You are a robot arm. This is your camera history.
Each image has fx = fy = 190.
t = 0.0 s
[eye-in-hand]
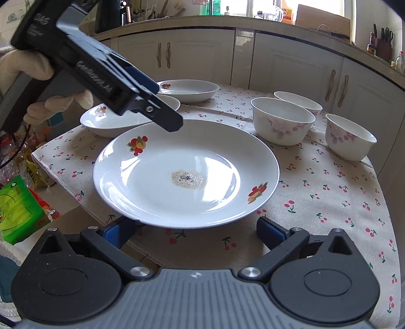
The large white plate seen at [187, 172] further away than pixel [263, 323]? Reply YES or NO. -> YES
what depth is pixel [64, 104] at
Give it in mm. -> 140 millimetres
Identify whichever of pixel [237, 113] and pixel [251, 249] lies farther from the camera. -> pixel [237, 113]
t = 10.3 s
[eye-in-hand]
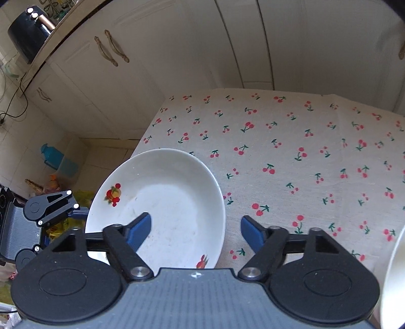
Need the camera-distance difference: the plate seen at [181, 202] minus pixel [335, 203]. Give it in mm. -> 65 millimetres
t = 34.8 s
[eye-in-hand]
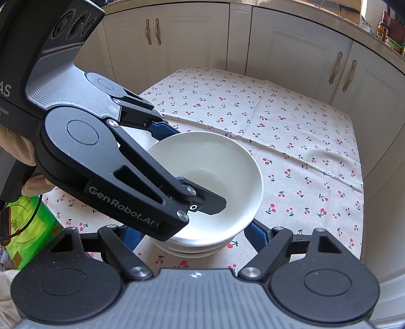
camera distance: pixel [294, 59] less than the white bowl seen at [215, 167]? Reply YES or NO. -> NO
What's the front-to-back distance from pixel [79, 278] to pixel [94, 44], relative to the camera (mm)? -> 829 millimetres
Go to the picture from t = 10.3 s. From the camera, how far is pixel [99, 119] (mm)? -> 952 millimetres
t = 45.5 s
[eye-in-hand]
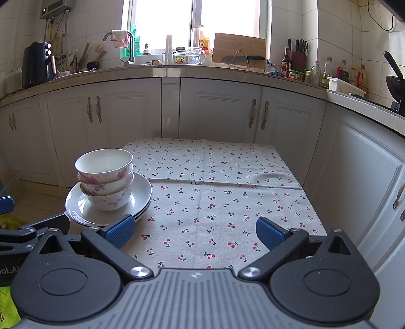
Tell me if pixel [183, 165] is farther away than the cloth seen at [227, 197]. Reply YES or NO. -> YES
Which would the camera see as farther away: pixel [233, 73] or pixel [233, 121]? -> pixel [233, 121]
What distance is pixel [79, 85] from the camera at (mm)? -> 774 millimetres
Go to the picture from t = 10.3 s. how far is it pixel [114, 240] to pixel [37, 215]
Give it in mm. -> 217 millimetres
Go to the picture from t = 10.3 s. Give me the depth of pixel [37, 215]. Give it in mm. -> 187 millimetres
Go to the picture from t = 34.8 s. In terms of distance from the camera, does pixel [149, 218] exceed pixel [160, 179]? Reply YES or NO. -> NO
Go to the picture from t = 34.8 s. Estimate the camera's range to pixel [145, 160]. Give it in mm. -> 97 millimetres
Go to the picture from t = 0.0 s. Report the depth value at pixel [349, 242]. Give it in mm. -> 64 millimetres
